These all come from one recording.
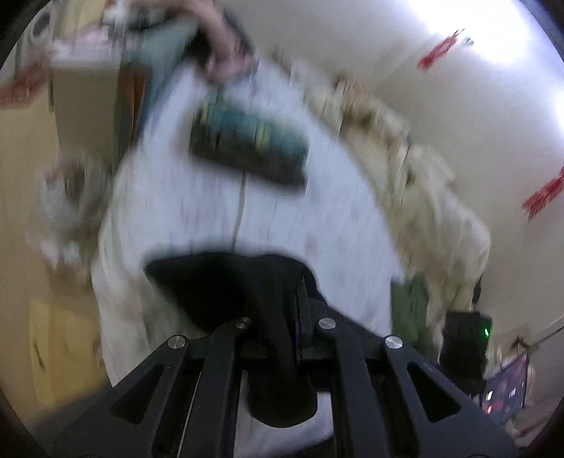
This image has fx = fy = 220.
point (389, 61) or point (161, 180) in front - point (161, 180)
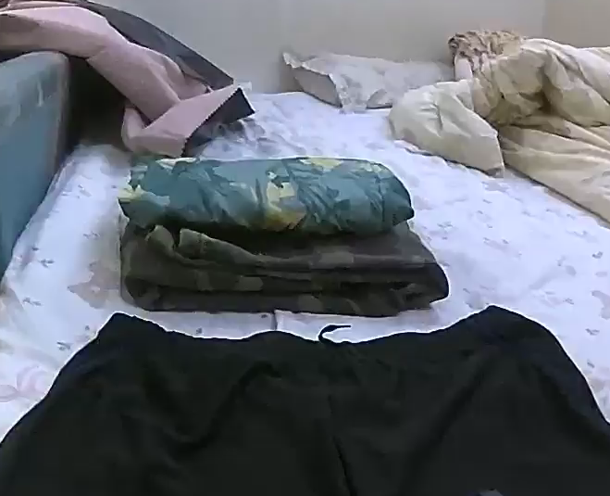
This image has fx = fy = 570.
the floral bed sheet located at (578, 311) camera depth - 59.4 cm
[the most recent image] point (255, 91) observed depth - 166.9 cm
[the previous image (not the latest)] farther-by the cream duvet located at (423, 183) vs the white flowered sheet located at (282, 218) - 23.1 cm
